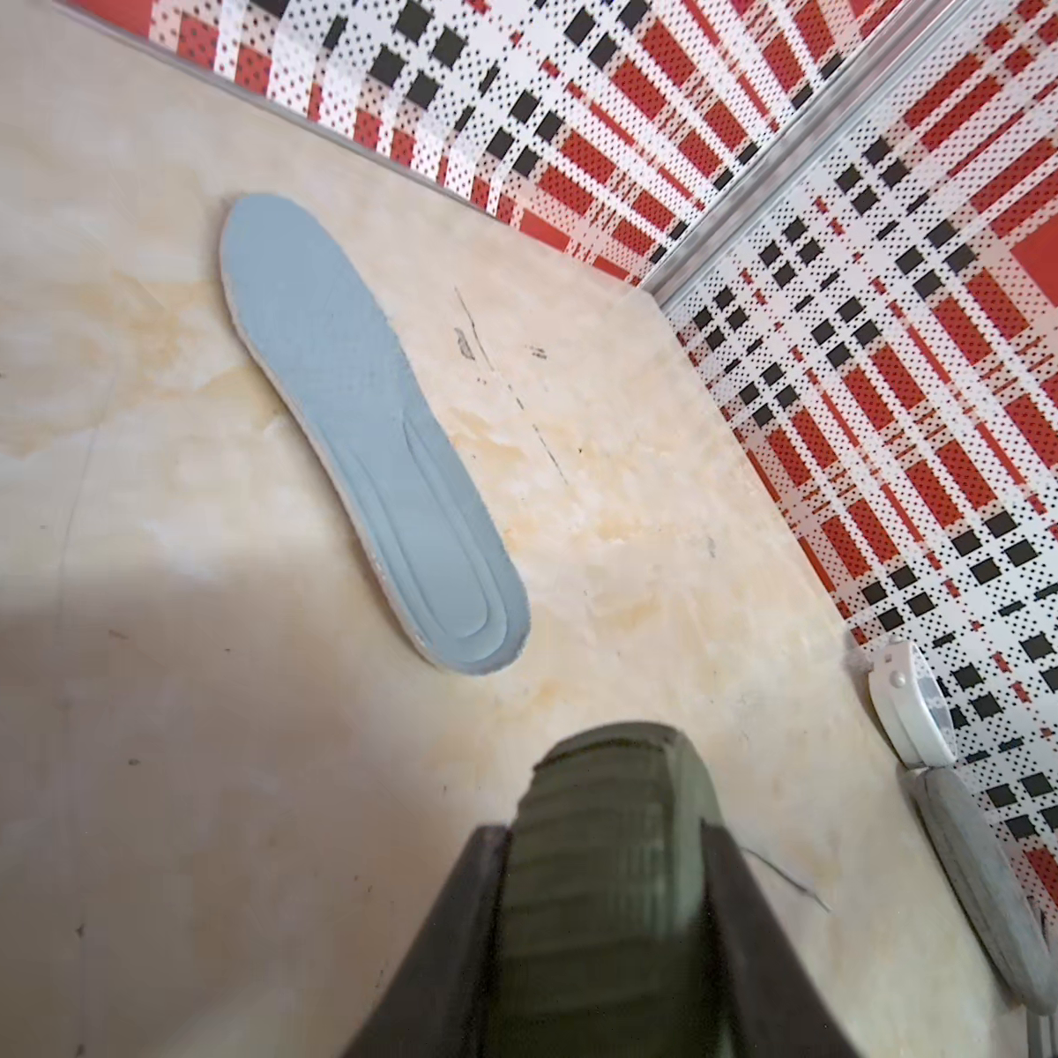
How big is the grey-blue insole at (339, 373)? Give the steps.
True size ≈ 23.2 cm
Edge pixels: (242, 198), (502, 666)
Apparent size = √((502 − 242)² + (666 − 198)²) = 535 px
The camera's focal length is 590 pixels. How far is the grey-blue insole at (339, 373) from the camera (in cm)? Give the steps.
Distance from the camera = focal length × true size ÷ apparent size = 590 × 23.2 ÷ 535 = 25.6 cm
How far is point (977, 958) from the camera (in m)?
0.436
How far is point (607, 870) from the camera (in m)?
0.073
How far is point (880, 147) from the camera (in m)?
0.612
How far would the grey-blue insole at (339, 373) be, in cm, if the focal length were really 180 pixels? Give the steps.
Distance from the camera = focal length × true size ÷ apparent size = 180 × 23.2 ÷ 535 = 7.8 cm
